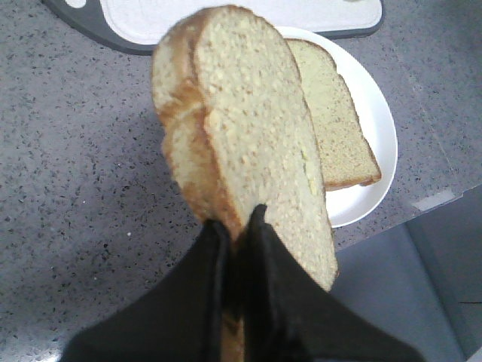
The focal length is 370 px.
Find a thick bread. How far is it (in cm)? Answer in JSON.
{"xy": [349, 162], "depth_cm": 30.0}
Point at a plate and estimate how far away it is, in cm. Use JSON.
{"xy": [349, 205], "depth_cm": 31.5}
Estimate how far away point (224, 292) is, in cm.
10.2
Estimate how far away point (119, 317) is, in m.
0.065
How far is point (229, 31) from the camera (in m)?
0.133
